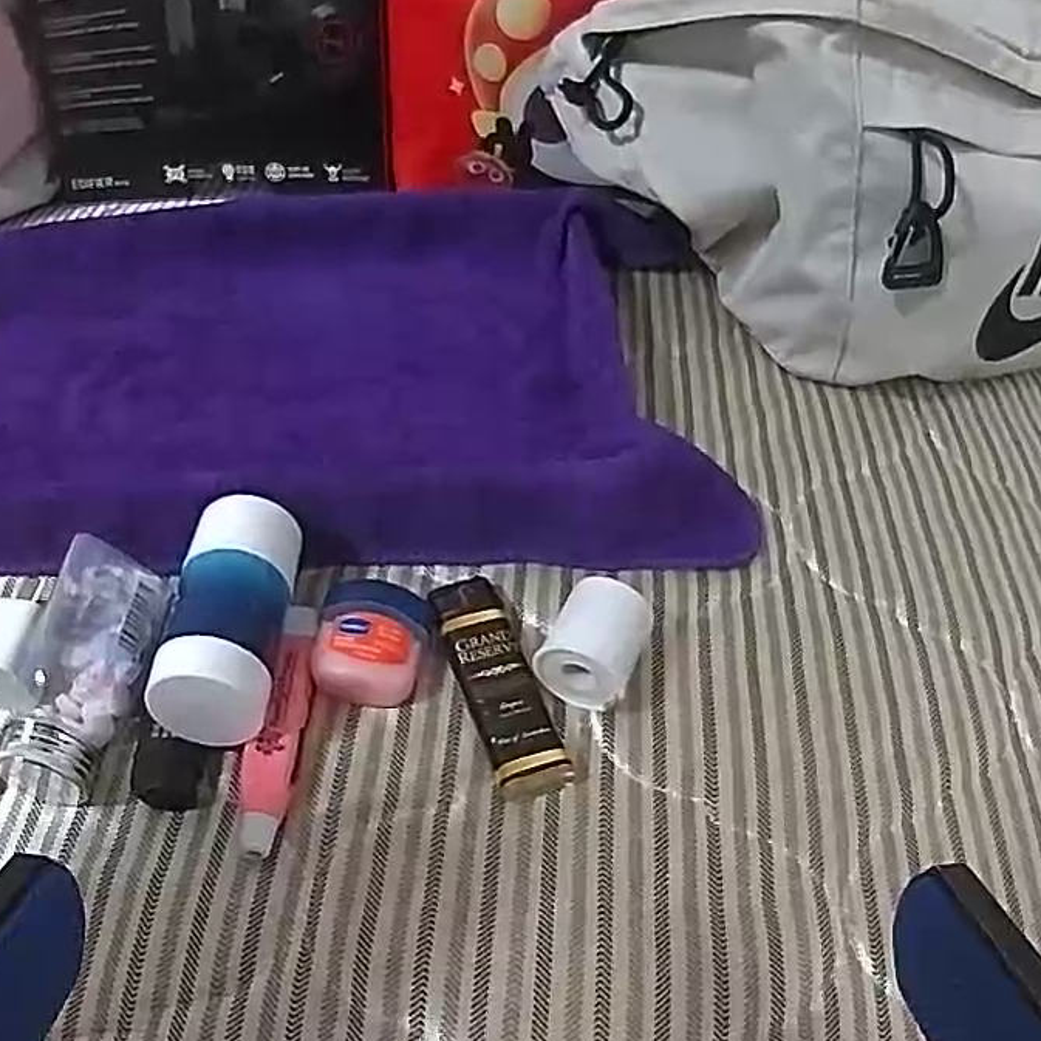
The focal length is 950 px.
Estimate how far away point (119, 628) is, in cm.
28.4
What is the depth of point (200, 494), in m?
0.307
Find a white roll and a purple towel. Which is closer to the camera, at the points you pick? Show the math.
White roll: at (588, 659), depth ≈ 28.0 cm
Purple towel: at (398, 365), depth ≈ 40.2 cm
Comparison: 28.0 < 40.2
Closer to the camera: white roll
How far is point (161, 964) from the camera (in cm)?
23.9
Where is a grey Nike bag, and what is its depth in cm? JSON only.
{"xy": [914, 170], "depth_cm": 32.5}
